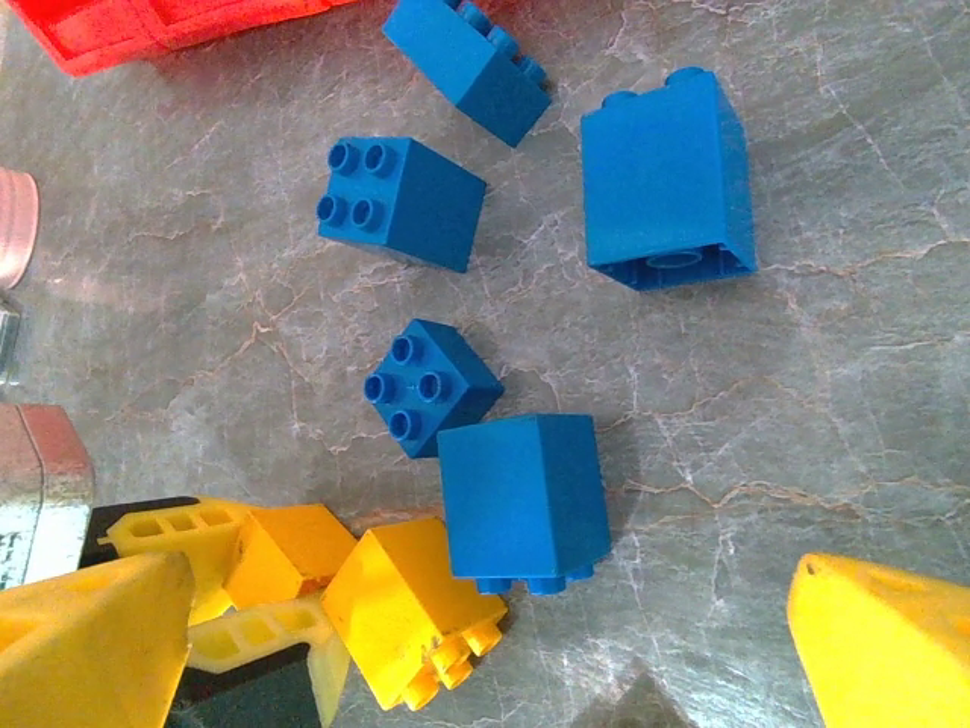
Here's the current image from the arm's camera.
Query: Robot gripper fingers open to 0.06 m: is the tall blue brick at (399,200) too wide to fit between them? (yes/no)
Result: No
Query: Direction in the image for moving the tall blue brick at (399,200) to the small yellow brick at (413,622)? Answer up or down.
Result: Down
